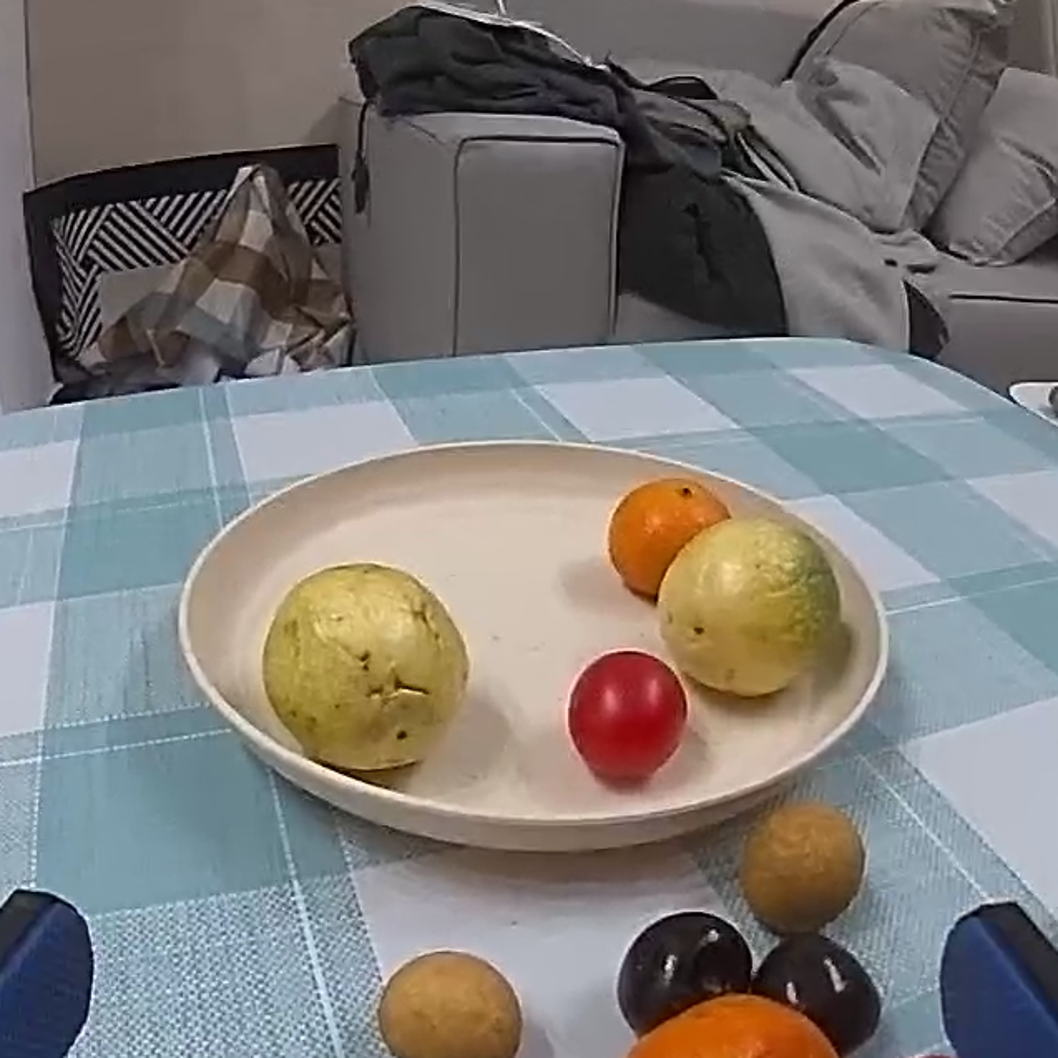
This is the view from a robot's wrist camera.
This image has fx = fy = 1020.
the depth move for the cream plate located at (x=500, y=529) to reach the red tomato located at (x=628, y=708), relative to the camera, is closer
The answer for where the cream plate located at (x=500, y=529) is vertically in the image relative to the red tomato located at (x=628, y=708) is up.
